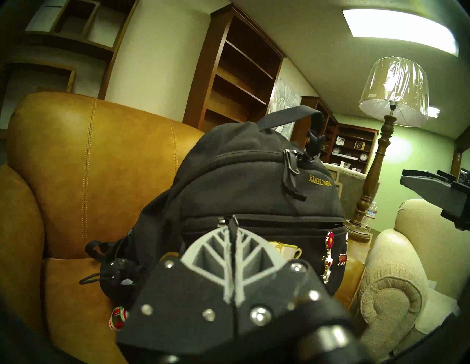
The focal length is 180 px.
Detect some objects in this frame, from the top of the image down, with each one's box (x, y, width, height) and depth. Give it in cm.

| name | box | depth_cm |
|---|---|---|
| wooden bookshelf | [183, 4, 102, 128] | 196.5 |
| wooden bookshelf | [291, 96, 48, 67] | 383.0 |
| black backpack | [80, 106, 267, 203] | 16.0 |
| wooden bookshelf | [329, 124, 50, 49] | 388.6 |
| framed picture | [354, 141, 11, 9] | 378.6 |
| plastic water bottle | [362, 201, 15, 31] | 97.4 |
| wooden side table | [347, 233, 26, 32] | 71.5 |
| red keychain | [108, 306, 21, 25] | 15.5 |

